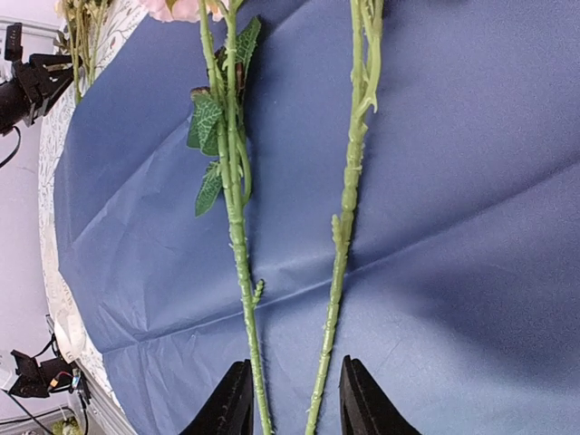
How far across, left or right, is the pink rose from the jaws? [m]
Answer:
Left 0.066 metres.
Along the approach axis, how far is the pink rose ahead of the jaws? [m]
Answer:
0.134 metres.
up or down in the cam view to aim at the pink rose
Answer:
Up.
